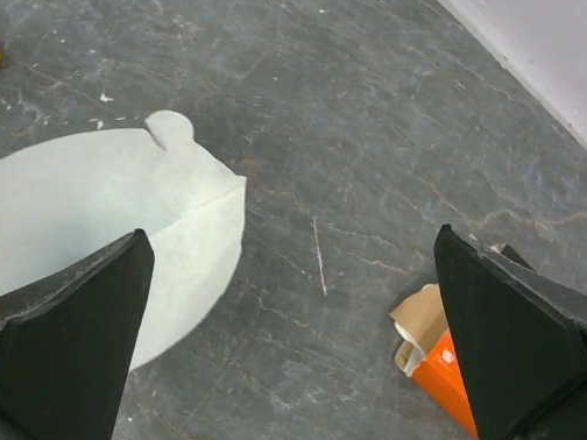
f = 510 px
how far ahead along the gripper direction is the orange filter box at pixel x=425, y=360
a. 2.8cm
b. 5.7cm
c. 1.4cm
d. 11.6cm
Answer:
b.
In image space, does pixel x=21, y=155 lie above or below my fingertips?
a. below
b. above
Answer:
b.
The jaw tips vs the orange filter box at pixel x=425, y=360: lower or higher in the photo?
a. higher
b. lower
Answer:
a.
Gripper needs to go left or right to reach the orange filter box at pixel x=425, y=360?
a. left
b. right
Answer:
b.
